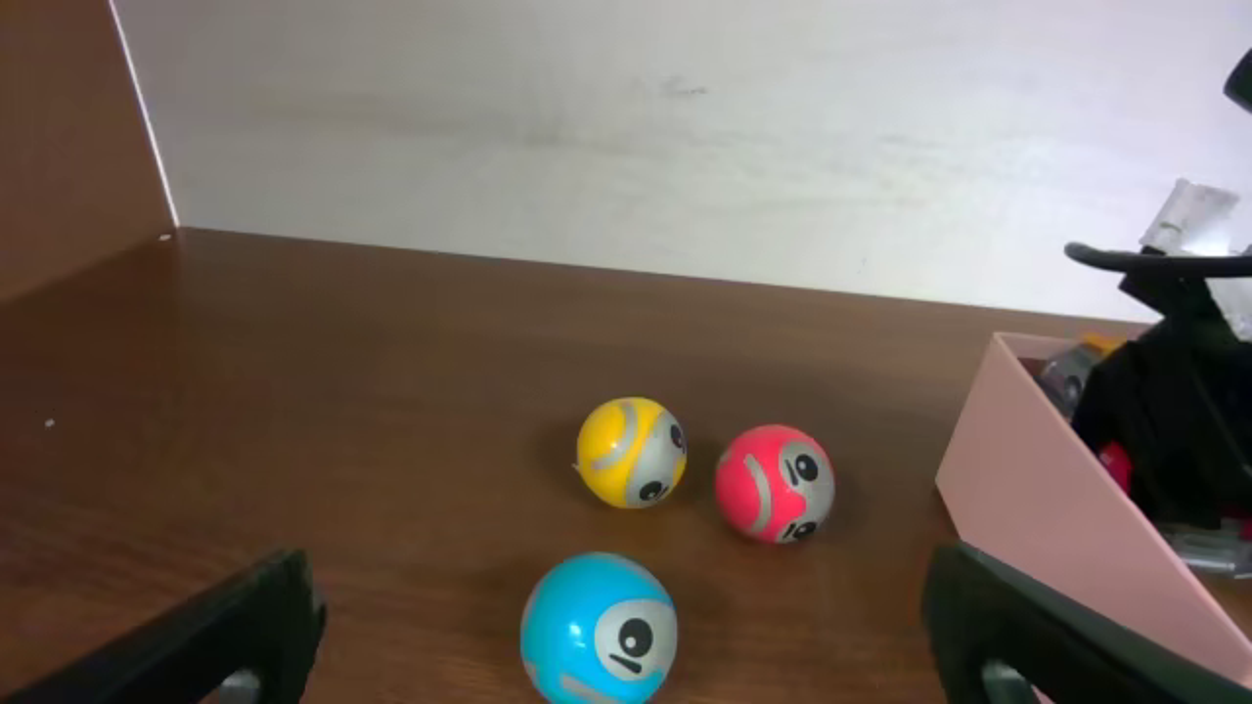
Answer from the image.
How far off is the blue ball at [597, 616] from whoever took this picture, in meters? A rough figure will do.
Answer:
0.22
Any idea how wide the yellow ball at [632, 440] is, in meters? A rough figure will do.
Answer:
0.06
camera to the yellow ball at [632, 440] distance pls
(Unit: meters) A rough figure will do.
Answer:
0.32
